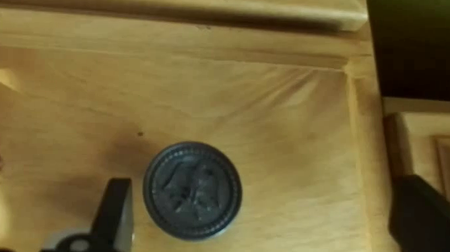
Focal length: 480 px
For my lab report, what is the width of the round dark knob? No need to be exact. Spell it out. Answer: Three centimetres
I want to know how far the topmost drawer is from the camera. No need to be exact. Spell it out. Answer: Seventeen centimetres
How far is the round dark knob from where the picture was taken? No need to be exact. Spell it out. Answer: Fifteen centimetres
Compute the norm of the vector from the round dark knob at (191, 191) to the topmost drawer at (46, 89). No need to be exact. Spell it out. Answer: Six centimetres
